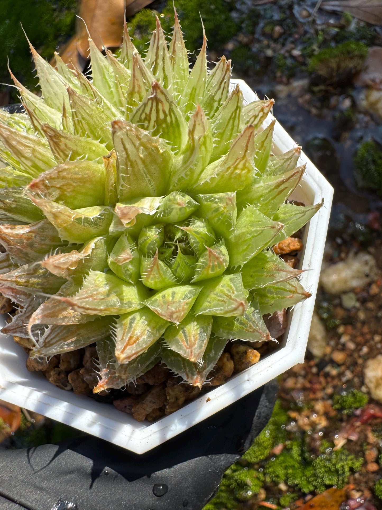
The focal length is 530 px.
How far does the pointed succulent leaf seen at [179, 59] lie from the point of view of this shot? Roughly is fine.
11 cm
